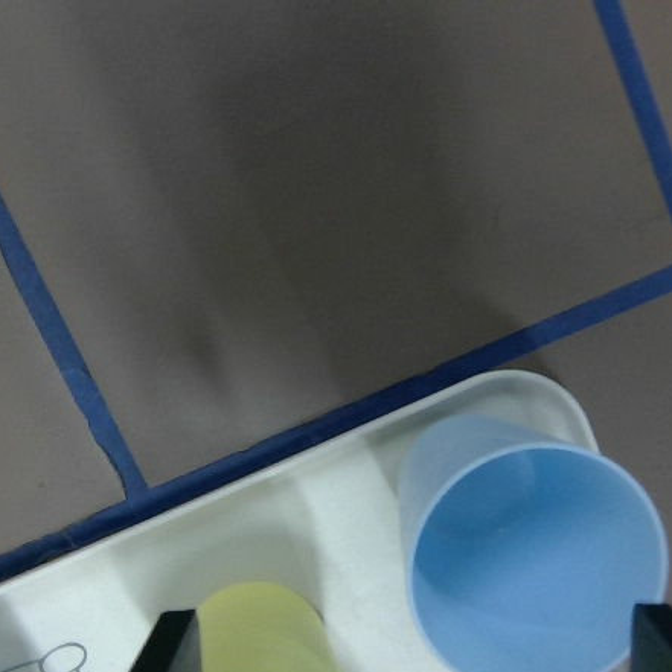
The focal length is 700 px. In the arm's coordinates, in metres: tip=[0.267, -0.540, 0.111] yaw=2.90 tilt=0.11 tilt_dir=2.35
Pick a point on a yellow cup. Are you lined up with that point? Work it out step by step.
Yellow cup: pixel (264, 663)
Where the gripper would land: (363, 475)
Gap right in the picture ≈ -0.036 m
Gap up in the picture ≈ -0.035 m
Picture right, in the arm's axes = (cos(yaw), sin(yaw)) = (cos(2.90), sin(2.90)) = (-0.971, 0.239)
Picture up, in the arm's axes = (-sin(yaw), cos(yaw)) = (-0.239, -0.971)
Move = gap right × picture right + gap up × picture up = -0.036 × (-0.971, 0.239) + (-0.035) × (-0.239, -0.971) = (0.043, 0.025) m
Target = tip + move = (0.267, -0.540) + (0.043, 0.025) = (0.310, -0.515) m
Distance to move = √(0.043² + 0.025²) = 0.050 m
Lined up (within 0.02 m)? 0.050 ≥ 0.02, so no
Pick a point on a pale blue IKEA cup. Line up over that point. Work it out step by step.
Pale blue IKEA cup: pixel (535, 566)
Where the gripper would land: (363, 475)
Gap right in the picture ≈ 0.058 m
Gap up in the picture ≈ -0.026 m
Picture right, in the arm's axes = (cos(yaw), sin(yaw)) = (cos(2.90), sin(2.90)) = (-0.971, 0.239)
Picture up, in the arm's axes = (-sin(yaw), cos(yaw)) = (-0.239, -0.971)
Move = gap right × picture right + gap up × picture up = 0.058 × (-0.971, 0.239) + (-0.026) × (-0.239, -0.971) = (-0.050, 0.039) m
Target = tip + move = (0.267, -0.540) + (-0.050, 0.039) = (0.217, -0.501) m
Distance to move = √((-0.050)² + 0.039²) = 0.063 m
Already lined up (within 0.02 m)? 0.063 ≥ 0.02, so no
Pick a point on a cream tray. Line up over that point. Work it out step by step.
Cream tray: pixel (323, 505)
Where the gripper would land: (363, 475)
Gap right in the picture ≈ -0.015 m
Gap up in the picture ≈ -0.011 m
Picture right, in the arm's axes = (cos(yaw), sin(yaw)) = (cos(2.90), sin(2.90)) = (-0.971, 0.239)
Picture up, in the arm's axes = (-sin(yaw), cos(yaw)) = (-0.239, -0.971)
Move = gap right × picture right + gap up × picture up = -0.015 × (-0.971, 0.239) + (-0.011) × (-0.239, -0.971) = (0.017, 0.007) m
Target = tip + move = (0.267, -0.540) + (0.017, 0.007) = (0.284, -0.533) m
Distance to move = √(0.017² + 0.007²) = 0.018 m
Already lined up (within 0.02 m)? 0.018 < 0.02, so yes
